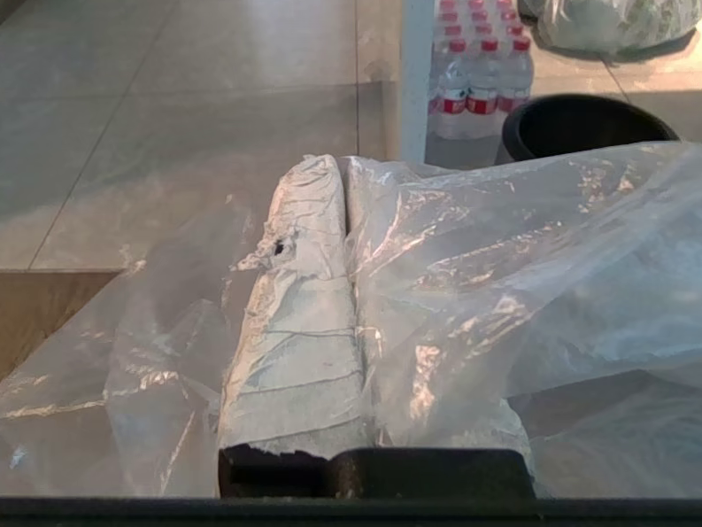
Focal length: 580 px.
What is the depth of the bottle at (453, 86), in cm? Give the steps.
Actual span ≈ 20.9 cm
Edge pixels: (450, 139), (456, 38)
Span in pixels = sqrt((456 - 450)^2 + (139 - 38)^2) = 101 px
Depth = focal length * actual span / span in pixels = 580 * 20.9 / 101 = 120.0 cm
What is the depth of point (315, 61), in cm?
154.2
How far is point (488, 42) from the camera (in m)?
1.128
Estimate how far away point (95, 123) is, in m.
1.412
